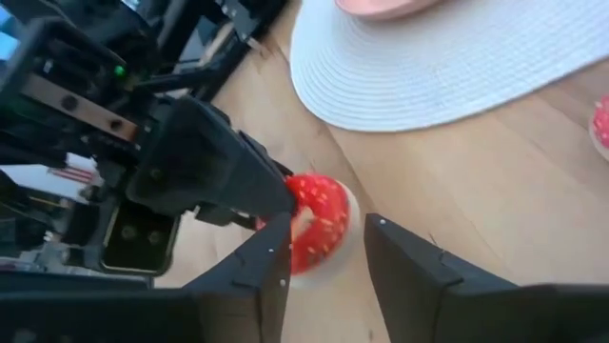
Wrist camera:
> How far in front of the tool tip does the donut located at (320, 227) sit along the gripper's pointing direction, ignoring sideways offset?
approx. 0.016 m
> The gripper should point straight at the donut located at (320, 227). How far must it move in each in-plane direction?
left by 0.003 m, down by 0.010 m
